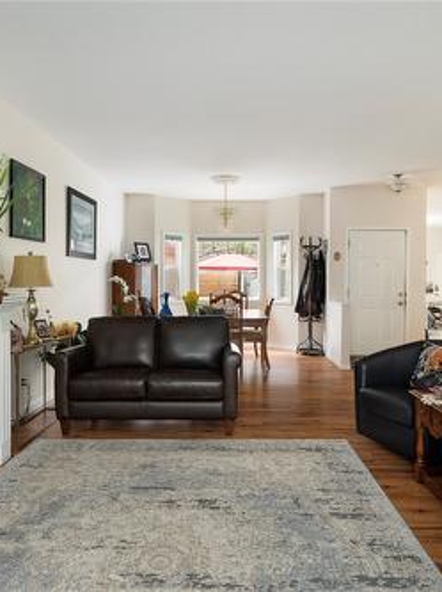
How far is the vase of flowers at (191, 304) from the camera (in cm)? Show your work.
Edges: (189, 290), (194, 314)
Physical size ≈ 28.4 cm
Size in the image = √((194 - 189)² + (314 - 290)²) = 25 px
Focal length ≈ 460 px
Depth = focal length · physical size / size in the image = 460 · 28.4 / 25 = 522.6 cm
